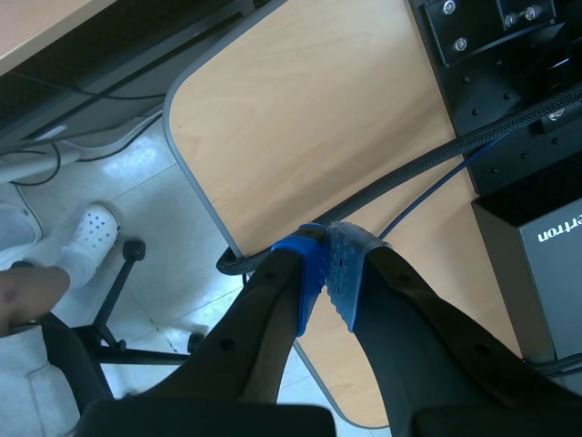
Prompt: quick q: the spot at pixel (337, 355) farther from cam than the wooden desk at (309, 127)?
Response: Yes.

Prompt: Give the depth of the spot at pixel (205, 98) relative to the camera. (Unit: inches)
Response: I'd estimate 12.4 inches.

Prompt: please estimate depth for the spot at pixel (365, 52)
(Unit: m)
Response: About 0.307 metres from the camera.

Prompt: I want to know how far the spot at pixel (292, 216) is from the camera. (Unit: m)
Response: I'd say 0.355 metres.

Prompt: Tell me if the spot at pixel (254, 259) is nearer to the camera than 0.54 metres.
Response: Yes.

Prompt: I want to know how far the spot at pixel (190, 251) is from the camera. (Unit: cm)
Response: The depth is 109.2 centimetres.

